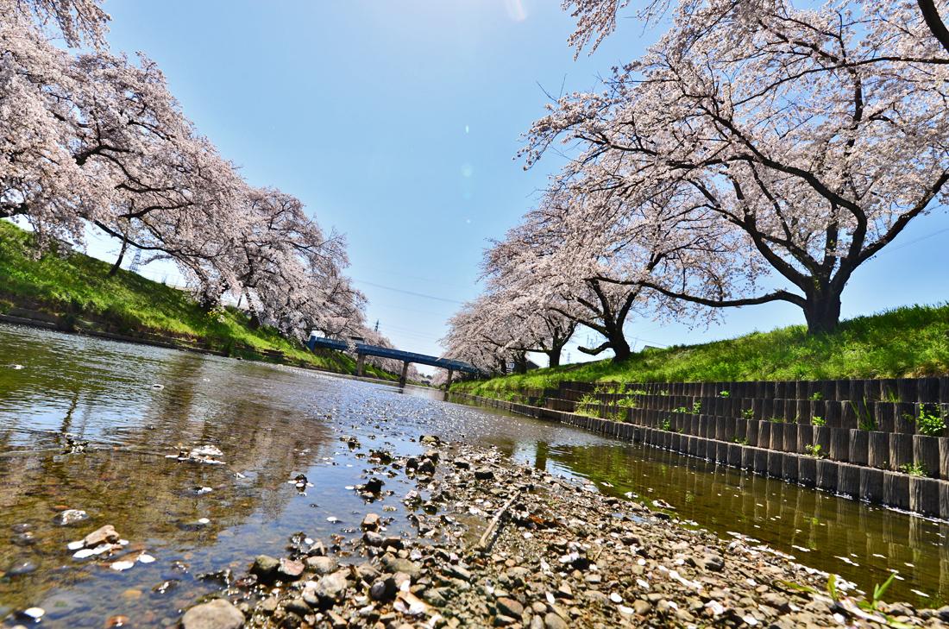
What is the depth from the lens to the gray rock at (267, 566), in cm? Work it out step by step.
Edges: (249, 567), (279, 567)
Real span parallel to the image plane ≈ 13.9 cm
Span in the image = 279 − 249 = 30 px
Focal length ≈ 400 px
Distance = focal length × real span ÷ span in the image = 400 × 13.9 ÷ 30 = 185.3 cm
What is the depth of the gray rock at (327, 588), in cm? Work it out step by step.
Edges: (305, 600), (347, 580)
Real span parallel to the image plane ≈ 21.3 cm
Span in the image = √((347 − 305)² + (600 − 580)²) = 47 px
Distance = focal length × real span ÷ span in the image = 400 × 21.3 ÷ 47 = 181.3 cm
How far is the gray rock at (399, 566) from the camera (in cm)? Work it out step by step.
Edges: (382, 561), (419, 572)
Real span parallel to the image plane ≈ 21.2 cm
Span in the image = √((419 − 382)² + (572 − 561)²) = 39 px
Distance = focal length × real span ÷ span in the image = 400 × 21.2 ÷ 39 = 217.4 cm
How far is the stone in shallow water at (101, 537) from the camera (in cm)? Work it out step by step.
Edges: (82, 539), (118, 533)
Real span parallel to the image plane ≈ 17.3 cm
Span in the image = √((118 − 82)² + (539 − 533)²) = 36 px
Distance = focal length × real span ÷ span in the image = 400 × 17.3 ÷ 36 = 192.2 cm
